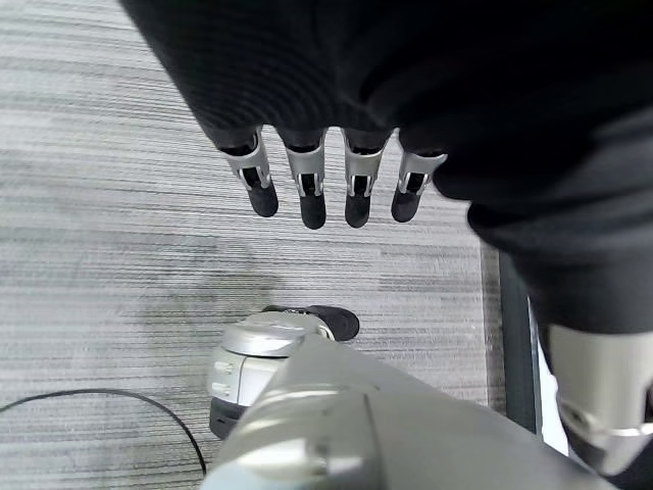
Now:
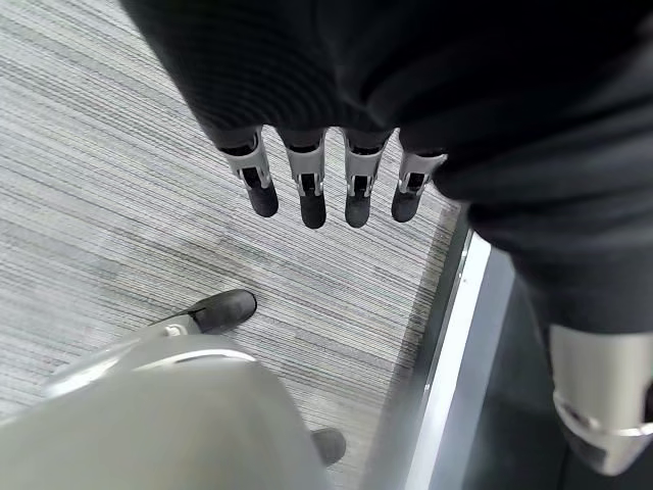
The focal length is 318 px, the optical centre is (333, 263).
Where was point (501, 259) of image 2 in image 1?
hidden
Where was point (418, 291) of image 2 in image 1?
hidden
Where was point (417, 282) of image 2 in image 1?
hidden
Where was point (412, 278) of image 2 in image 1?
hidden
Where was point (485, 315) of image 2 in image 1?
hidden
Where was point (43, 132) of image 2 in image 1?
[104, 140]
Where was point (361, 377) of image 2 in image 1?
[455, 274]
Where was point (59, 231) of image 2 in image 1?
[154, 223]
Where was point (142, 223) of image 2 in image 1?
[217, 194]
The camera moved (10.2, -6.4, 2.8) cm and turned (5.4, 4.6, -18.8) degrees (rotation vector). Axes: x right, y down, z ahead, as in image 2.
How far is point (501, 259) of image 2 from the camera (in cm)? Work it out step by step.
Match in image 1: hidden, so can't triangulate
Depth ≈ 50.7 cm
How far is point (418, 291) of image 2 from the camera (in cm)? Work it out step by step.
Match in image 1: hidden, so can't triangulate
Depth ≈ 61.8 cm
